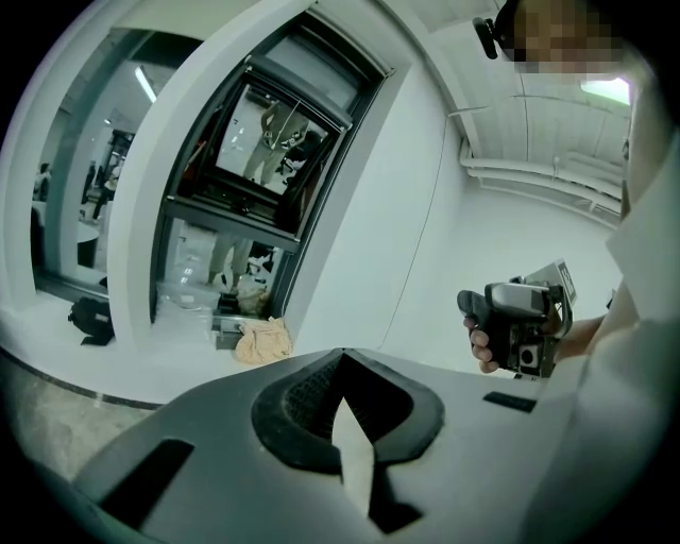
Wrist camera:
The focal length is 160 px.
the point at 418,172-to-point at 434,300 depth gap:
74.5 centimeters
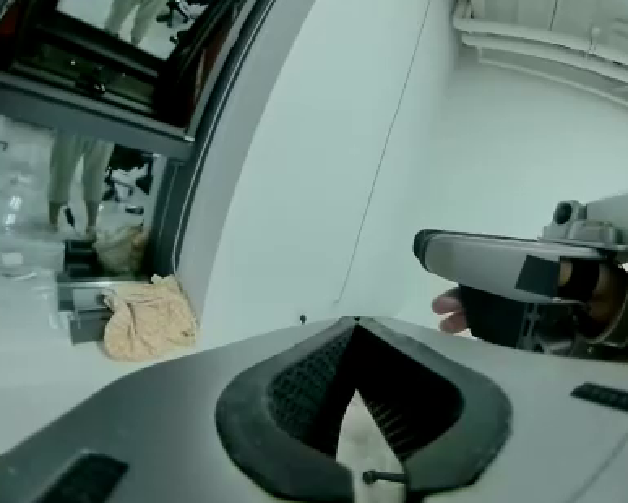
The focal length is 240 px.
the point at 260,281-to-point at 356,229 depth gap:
39.5 centimeters
